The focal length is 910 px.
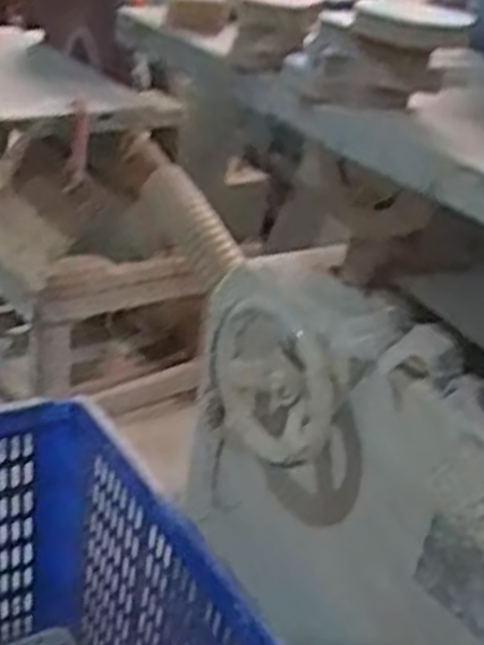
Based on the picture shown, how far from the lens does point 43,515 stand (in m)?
1.087

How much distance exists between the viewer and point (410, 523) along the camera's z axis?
2.397 feet

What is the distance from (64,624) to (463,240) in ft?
2.429

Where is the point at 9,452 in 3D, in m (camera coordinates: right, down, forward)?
(-0.264, 0.148, 1.007)

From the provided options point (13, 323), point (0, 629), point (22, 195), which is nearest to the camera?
point (0, 629)

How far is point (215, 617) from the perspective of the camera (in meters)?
0.830

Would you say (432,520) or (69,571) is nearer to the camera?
(432,520)

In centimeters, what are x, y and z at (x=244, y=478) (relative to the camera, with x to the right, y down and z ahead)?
(0.2, 16.1, 92.6)

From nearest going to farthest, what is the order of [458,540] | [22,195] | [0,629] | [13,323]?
[458,540] → [0,629] → [22,195] → [13,323]

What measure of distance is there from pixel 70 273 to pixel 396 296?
75.5 cm

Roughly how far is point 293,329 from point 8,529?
513 mm

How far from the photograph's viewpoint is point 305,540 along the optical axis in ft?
2.795

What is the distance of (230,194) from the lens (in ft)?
5.105

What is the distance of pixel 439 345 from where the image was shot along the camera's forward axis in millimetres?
715

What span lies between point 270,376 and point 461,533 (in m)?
0.206

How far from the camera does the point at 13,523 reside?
3.488ft

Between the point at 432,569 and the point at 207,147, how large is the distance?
0.886 metres

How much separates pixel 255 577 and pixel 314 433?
25.2 centimetres

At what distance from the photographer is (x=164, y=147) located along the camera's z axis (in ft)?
4.702

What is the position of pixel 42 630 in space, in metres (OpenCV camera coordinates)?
(-0.267, 0.413, 1.174)

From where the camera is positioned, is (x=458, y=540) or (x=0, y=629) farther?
(x=0, y=629)

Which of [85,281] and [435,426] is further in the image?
[85,281]

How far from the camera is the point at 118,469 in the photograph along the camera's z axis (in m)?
0.952
